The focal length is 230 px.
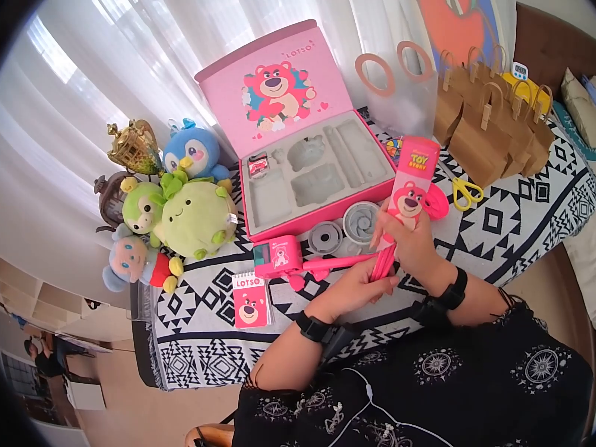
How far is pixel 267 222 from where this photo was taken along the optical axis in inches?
18.37

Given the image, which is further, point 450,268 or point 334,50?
point 334,50

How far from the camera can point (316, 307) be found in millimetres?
351

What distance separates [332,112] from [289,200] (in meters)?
0.247

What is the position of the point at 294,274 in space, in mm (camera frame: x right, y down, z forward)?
(-7, 102, 454)

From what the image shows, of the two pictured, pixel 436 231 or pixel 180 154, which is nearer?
pixel 436 231

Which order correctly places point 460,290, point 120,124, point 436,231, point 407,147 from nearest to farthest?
1. point 407,147
2. point 460,290
3. point 436,231
4. point 120,124

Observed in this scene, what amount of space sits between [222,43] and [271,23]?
0.385 feet

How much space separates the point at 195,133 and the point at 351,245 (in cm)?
44.6

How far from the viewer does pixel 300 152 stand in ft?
1.803

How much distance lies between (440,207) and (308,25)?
1.619ft

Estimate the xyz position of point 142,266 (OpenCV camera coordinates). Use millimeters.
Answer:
(-427, 117, 509)

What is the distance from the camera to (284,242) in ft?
1.412

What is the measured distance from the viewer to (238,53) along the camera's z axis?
40.7cm

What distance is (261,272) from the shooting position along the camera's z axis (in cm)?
43.8

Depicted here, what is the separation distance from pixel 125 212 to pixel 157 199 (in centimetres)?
11.3

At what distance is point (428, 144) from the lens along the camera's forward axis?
215mm

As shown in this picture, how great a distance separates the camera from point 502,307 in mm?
232

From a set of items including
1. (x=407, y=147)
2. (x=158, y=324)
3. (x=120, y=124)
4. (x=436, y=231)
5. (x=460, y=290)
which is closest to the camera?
(x=407, y=147)

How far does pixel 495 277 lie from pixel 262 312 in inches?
18.52

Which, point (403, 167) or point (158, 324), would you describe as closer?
point (403, 167)

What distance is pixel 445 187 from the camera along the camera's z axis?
404 millimetres

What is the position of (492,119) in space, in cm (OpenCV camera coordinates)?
(34.8, -19.1, 26.8)
